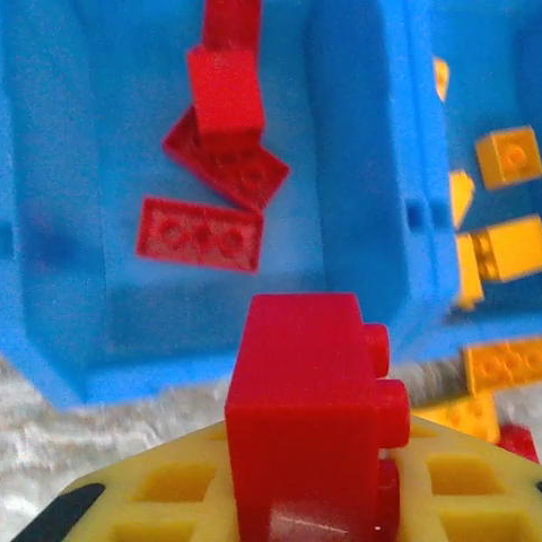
How long do you think the red oblong lego at (181, 232) is? Measure in m. Just the number.
Answer: 0.064
What does the red oblong lego at (181, 232) measure across? Measure in m. Just the number.
Answer: 0.032
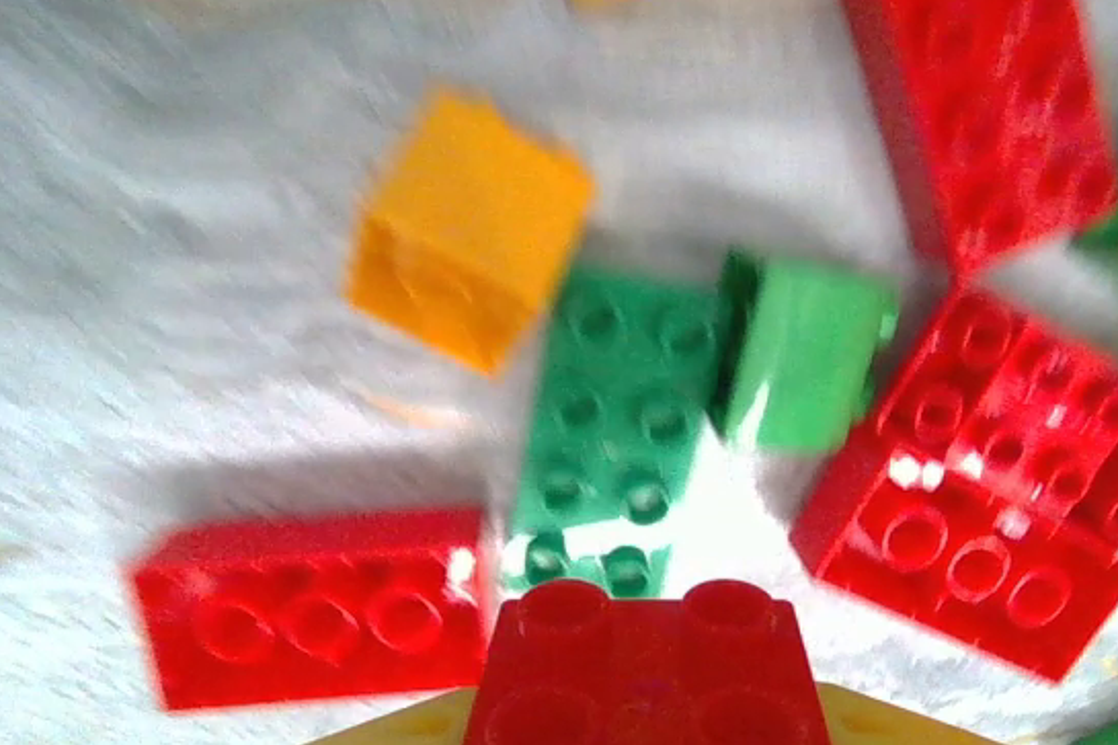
What does the orange-yellow plastic brick at (476, 214) measure across? Measure in m. Just the number.
Answer: 0.031
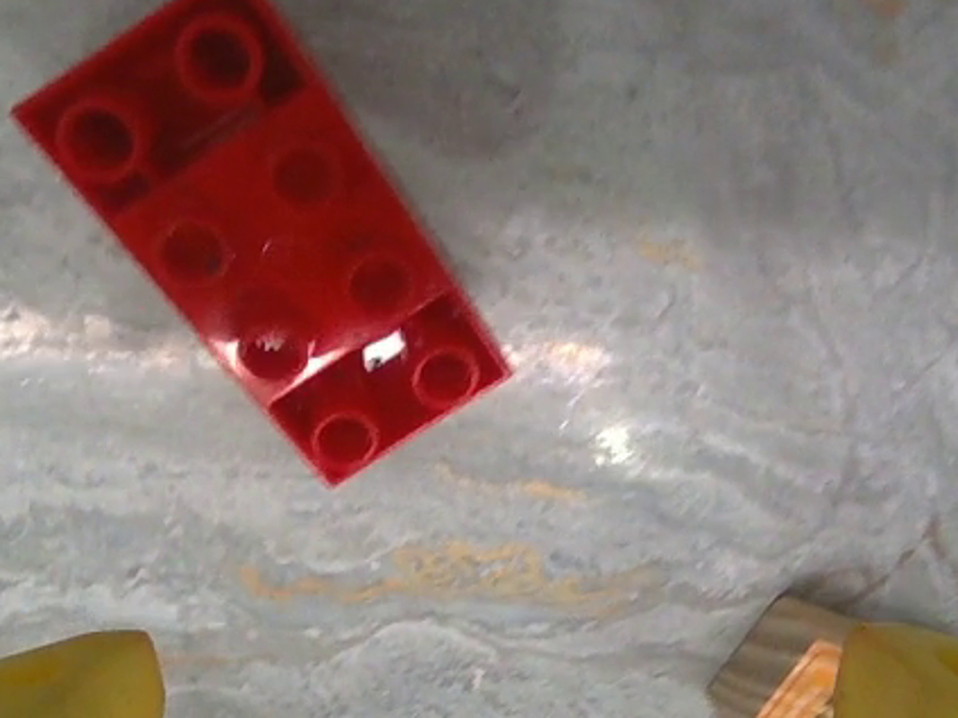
What does the red square plastic brick measure across? Measure in m. Just the number.
Answer: 0.030
